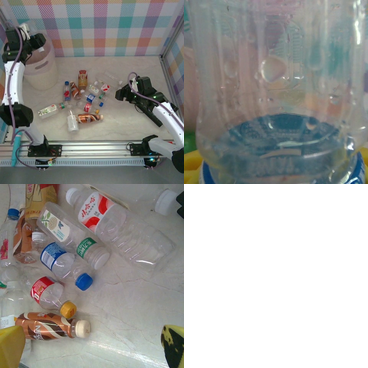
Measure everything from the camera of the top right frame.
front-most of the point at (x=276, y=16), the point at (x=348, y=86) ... the point at (x=276, y=16)
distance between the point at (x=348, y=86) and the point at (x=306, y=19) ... 244 millimetres
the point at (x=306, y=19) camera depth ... 295 millimetres
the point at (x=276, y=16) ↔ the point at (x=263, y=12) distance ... 26 millimetres
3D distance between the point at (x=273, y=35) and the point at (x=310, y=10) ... 88 millimetres
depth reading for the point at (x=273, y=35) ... 309 millimetres
